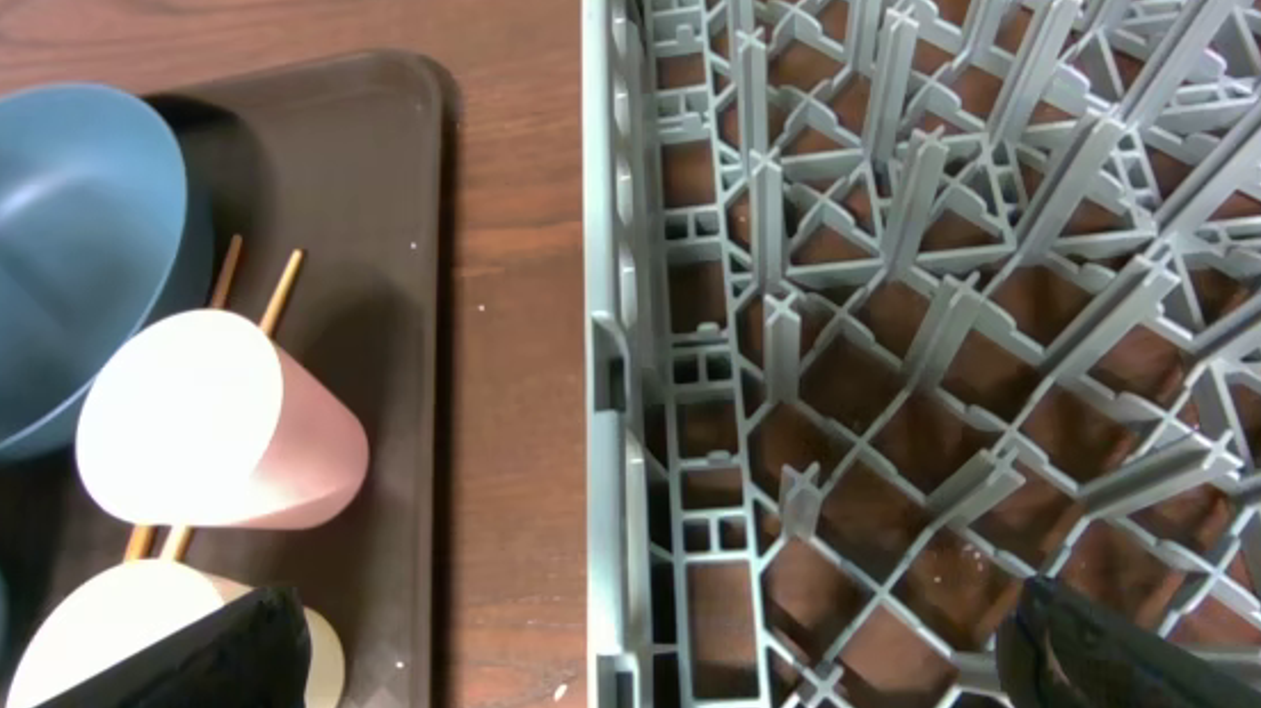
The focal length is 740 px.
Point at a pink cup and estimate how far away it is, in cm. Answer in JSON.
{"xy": [222, 444], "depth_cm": 24.6}
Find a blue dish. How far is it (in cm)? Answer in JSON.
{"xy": [65, 224], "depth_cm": 39.9}
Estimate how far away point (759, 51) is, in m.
0.26
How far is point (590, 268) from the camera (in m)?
0.23
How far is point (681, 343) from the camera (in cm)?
30.6
